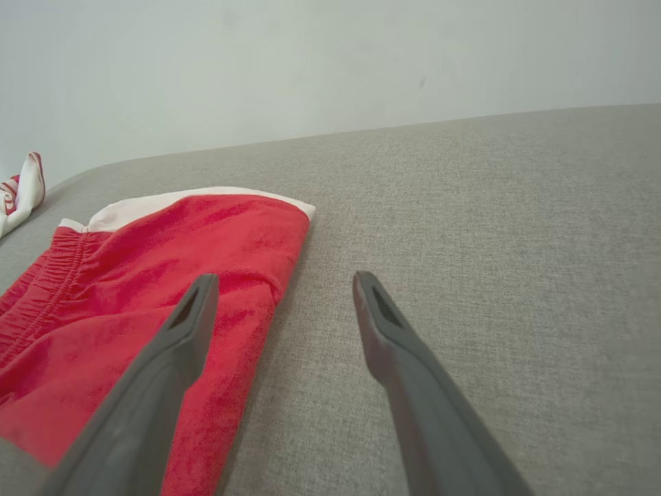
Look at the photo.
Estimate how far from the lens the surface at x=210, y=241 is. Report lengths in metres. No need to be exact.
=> 0.18 metres
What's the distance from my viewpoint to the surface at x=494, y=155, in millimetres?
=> 257 millimetres
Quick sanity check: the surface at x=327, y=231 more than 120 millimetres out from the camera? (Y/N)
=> Y
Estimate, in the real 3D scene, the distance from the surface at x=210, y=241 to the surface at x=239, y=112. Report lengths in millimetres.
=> 477 millimetres
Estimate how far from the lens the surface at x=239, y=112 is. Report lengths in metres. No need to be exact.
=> 0.59 metres
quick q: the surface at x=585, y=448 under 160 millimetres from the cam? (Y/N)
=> Y
